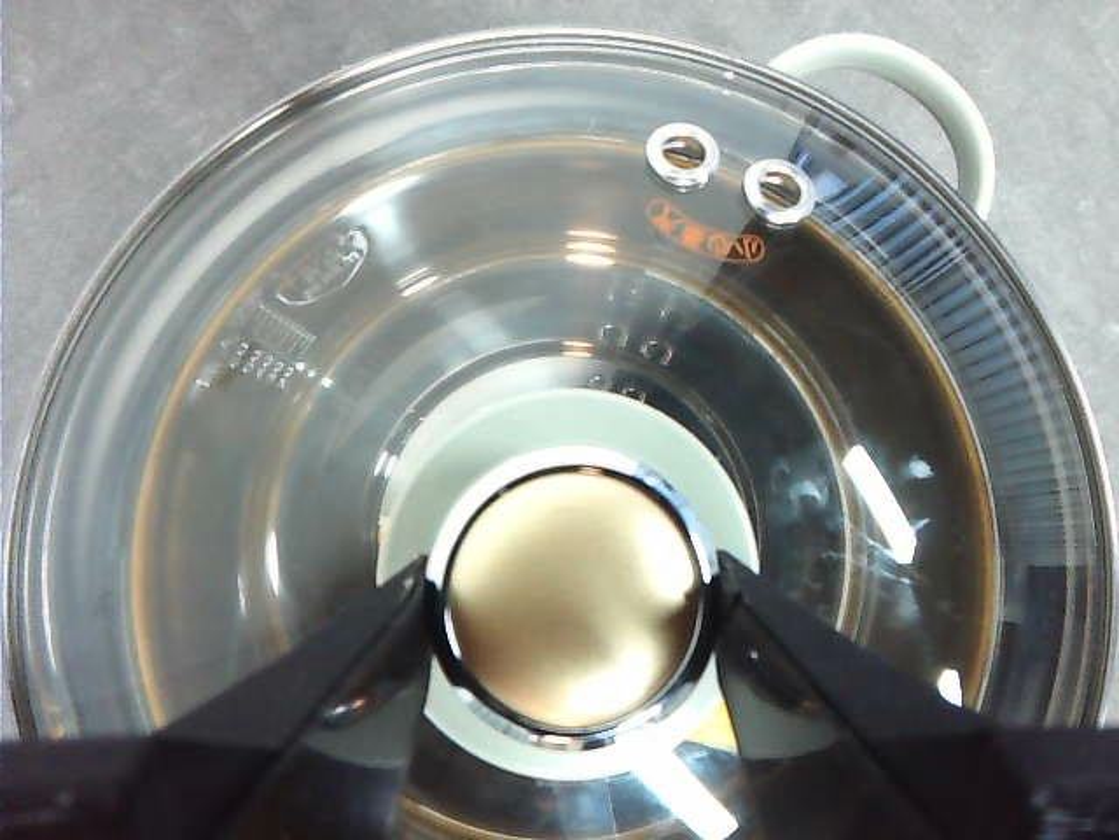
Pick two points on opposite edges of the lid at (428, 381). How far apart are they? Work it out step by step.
Real span ≈ 19.7 cm
Endpoints: (48, 387), (1069, 373)
Span in the image = √((1069 − 48)² + (387 − 373)²) = 1021 px
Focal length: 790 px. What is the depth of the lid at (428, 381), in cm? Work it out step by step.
Depth = focal length × real span ÷ span in the image = 790 × 19.7 ÷ 1021 = 15.2 cm
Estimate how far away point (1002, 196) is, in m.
0.33
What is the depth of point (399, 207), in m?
0.17
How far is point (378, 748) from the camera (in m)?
0.10
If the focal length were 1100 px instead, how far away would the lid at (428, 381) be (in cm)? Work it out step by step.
Depth = focal length × real span ÷ span in the image = 1100 × 19.7 ÷ 1021 = 21.2 cm
